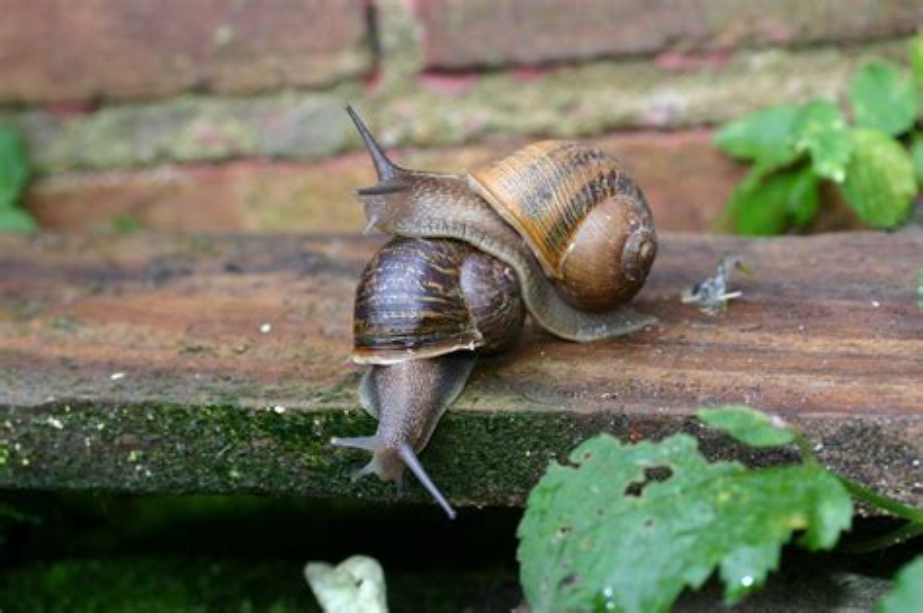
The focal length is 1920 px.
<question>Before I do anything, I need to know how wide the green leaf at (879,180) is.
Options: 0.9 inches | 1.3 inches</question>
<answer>0.9 inches</answer>
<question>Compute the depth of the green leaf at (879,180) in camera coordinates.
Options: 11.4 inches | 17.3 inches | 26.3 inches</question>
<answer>17.3 inches</answer>
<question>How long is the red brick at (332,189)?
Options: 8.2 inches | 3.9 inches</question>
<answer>8.2 inches</answer>
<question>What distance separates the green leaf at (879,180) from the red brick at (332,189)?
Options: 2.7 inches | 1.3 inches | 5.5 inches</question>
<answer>5.5 inches</answer>
